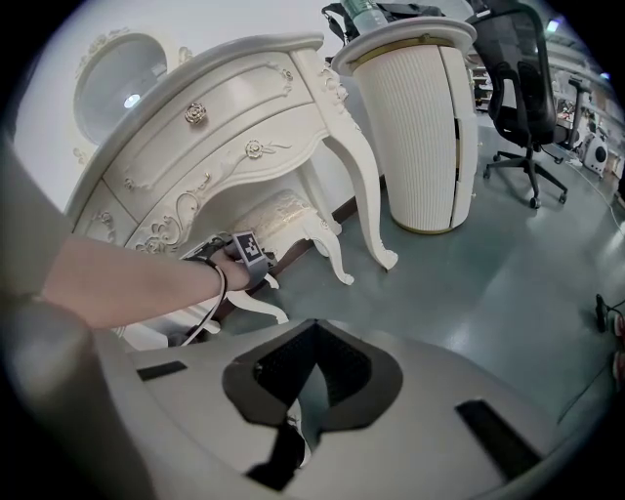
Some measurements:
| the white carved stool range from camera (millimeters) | 362 |
